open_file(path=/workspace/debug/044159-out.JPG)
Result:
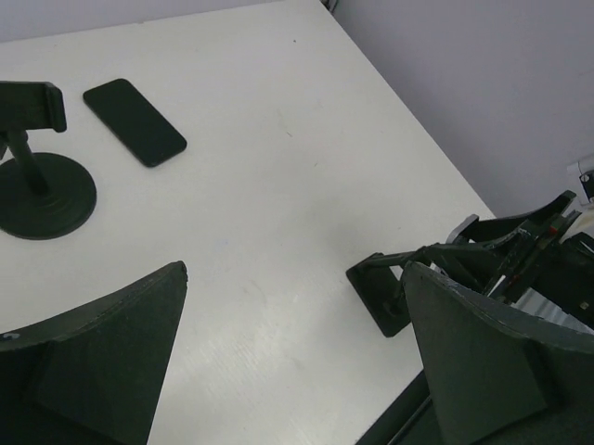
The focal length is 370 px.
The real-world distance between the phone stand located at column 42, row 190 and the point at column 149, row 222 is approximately 12.1 cm.
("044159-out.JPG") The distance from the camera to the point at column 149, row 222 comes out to 46.4 cm.
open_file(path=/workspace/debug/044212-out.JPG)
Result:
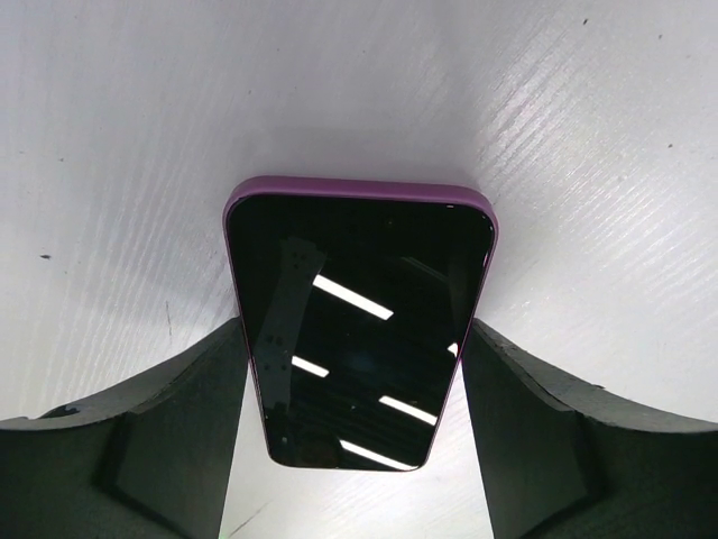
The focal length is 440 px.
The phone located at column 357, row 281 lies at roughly 12.1 cm from the camera.
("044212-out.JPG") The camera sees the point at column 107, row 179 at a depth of 11.5 cm.
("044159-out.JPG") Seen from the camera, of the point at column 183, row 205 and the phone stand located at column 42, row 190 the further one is the point at column 183, row 205.
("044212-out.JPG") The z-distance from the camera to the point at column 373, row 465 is 19.0 cm.
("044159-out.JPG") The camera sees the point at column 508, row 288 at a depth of 34.7 cm.
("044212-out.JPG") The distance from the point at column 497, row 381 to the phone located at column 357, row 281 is 4.4 cm.
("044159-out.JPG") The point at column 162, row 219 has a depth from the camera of 47.2 cm.
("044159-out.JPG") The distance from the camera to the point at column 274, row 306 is 47.9 cm.
